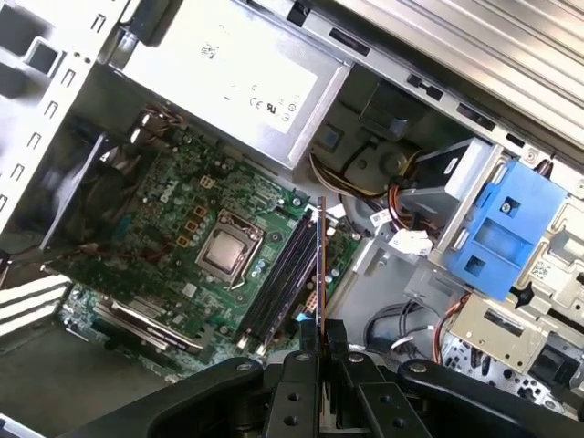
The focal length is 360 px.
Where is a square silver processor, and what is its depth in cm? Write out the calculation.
Location: (234, 239)
Opposite edges: (214, 275), (244, 220)
Size in pixels = sqrt((244 - 214)^2 + (275 - 220)^2) = 63 px
Physical size: about 6.6 cm
Distance = focal length * physical size / size in pixels = 360 * 6.6 / 63 = 37.7 cm
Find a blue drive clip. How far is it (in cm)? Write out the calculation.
Location: (514, 210)
Opposite edges: (469, 284), (536, 174)
Size in pixels = sqrt((536 - 469)^2 + (284 - 174)^2) = 129 px
Physical size: about 8.1 cm
Distance = focal length * physical size / size in pixels = 360 * 8.1 / 129 = 22.6 cm
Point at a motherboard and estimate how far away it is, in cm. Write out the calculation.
Location: (199, 280)
Opposite edges: (138, 358), (255, 167)
Size in pixels = sqrt((255 - 138)^2 + (358 - 167)^2) = 224 px
Physical size: about 24.2 cm
Distance = focal length * physical size / size in pixels = 360 * 24.2 / 224 = 38.9 cm
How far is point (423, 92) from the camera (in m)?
0.23
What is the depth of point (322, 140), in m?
0.38
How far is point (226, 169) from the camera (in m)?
0.38
